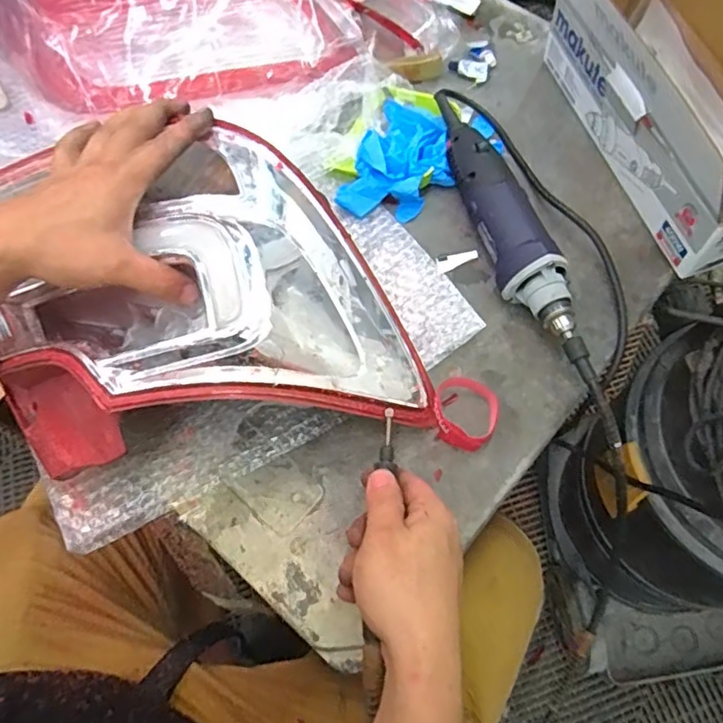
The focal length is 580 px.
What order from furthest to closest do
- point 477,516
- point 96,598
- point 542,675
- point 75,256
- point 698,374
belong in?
point 542,675 > point 96,598 > point 698,374 > point 477,516 > point 75,256

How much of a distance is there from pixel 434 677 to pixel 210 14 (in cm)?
64.0

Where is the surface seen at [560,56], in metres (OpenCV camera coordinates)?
(0.219, -0.333, 0.618)

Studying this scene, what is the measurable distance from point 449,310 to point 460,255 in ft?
0.237

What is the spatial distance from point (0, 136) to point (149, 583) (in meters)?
0.504

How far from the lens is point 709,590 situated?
67.5cm

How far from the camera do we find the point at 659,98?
45.7 centimetres

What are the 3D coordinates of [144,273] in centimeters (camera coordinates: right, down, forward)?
(-14.6, -6.0, 41.3)

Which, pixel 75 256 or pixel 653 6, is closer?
pixel 75 256

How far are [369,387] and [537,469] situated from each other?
65.3 cm

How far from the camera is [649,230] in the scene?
0.546m

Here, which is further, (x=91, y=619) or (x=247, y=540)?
(x=91, y=619)

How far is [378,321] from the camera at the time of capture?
46.4 centimetres

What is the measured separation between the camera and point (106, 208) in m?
0.410

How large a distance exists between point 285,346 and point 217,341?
44 millimetres

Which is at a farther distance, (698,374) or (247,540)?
(698,374)

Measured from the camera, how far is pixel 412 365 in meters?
0.474

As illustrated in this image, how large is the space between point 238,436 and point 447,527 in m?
0.200

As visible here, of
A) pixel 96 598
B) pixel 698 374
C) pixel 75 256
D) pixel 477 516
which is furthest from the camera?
pixel 96 598

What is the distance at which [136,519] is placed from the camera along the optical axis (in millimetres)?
471

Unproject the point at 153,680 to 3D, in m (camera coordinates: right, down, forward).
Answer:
(-0.169, 0.264, 0.495)

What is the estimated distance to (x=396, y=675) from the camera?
33.4 centimetres

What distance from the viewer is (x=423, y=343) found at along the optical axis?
509 mm
